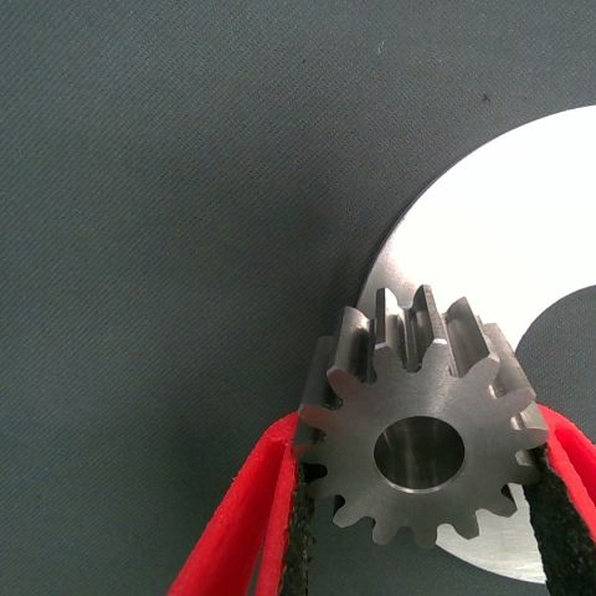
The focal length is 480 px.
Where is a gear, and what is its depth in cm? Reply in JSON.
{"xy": [401, 466], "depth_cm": 8.5}
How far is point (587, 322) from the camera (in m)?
0.13
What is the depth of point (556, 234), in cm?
11.8
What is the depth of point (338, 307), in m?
0.13
